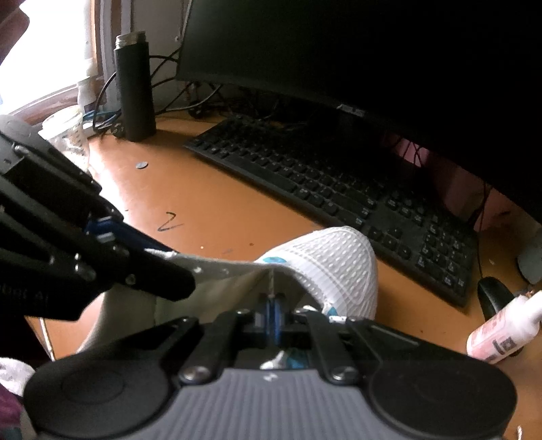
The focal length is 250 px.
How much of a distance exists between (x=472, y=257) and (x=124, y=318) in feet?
1.114

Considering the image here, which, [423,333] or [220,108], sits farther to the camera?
[220,108]

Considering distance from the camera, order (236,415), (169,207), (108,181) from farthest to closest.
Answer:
(108,181)
(169,207)
(236,415)

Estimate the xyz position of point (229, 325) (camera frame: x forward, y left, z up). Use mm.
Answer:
(87, 15, -31)

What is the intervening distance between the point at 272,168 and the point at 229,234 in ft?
0.356

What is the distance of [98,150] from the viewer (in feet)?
1.254

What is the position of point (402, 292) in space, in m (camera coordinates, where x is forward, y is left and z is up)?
(0.225, -0.132, -0.054)

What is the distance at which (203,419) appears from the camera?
0.123 feet

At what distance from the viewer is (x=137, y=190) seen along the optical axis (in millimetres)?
303

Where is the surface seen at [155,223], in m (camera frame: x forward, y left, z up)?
(0.265, 0.130, 0.018)

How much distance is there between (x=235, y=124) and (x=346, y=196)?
0.724 feet

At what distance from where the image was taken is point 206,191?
0.307 m

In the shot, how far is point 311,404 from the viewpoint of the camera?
4.3 centimetres

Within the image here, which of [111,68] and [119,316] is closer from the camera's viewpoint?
[119,316]

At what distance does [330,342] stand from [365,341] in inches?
0.45

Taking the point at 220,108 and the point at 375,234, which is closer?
the point at 375,234

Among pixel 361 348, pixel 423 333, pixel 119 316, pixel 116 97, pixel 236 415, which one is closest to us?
pixel 236 415

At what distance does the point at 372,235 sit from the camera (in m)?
0.251

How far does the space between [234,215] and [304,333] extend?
0.204 m

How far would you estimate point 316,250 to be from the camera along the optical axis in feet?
0.562

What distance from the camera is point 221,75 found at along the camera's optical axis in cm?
28.6

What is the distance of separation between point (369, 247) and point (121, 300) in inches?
6.89

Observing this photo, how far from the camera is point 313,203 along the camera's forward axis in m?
0.278
